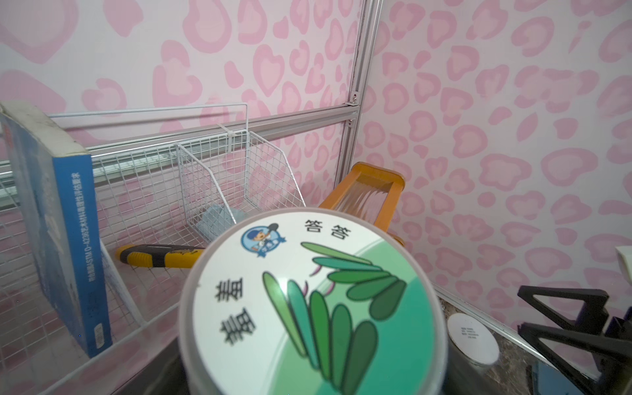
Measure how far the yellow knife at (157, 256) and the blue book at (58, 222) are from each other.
0.11 m.
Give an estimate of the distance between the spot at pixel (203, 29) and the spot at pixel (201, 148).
0.14 m.
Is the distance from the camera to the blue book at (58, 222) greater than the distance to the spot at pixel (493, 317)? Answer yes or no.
No.
